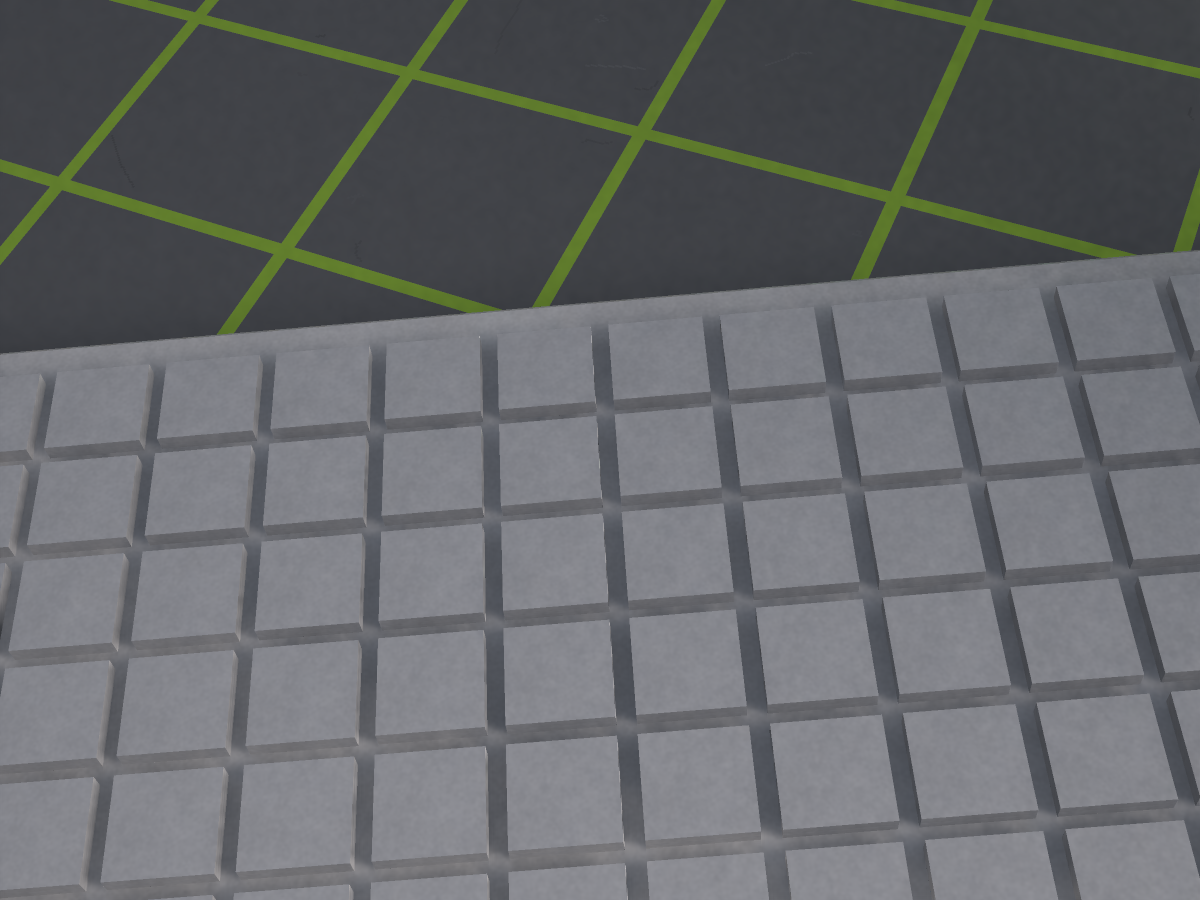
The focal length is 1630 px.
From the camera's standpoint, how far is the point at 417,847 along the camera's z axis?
0.743ft

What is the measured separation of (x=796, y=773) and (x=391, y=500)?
0.08 m

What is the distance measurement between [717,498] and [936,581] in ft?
0.12

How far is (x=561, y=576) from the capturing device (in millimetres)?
250

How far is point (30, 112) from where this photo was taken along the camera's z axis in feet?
1.13

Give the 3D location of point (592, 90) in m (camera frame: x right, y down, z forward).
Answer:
(-0.002, -0.074, 0.335)

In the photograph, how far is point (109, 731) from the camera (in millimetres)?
243

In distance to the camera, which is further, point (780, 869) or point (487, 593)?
point (487, 593)

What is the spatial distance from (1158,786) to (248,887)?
12.7cm

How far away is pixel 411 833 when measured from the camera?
22.8cm

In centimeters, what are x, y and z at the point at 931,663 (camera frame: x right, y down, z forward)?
(4.8, 3.1, 23.7)

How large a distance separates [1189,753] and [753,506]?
72 mm

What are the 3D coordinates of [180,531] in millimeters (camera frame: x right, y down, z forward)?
(-67, 13, 260)

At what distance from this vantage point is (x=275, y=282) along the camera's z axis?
0.31 m

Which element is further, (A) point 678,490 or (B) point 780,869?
(A) point 678,490

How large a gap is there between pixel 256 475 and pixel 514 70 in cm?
11.7

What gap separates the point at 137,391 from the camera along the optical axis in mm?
277

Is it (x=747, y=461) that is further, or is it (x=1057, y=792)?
(x=747, y=461)

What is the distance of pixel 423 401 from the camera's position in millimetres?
271

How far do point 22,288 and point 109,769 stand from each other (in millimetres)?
115

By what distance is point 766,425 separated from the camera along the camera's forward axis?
0.26 meters
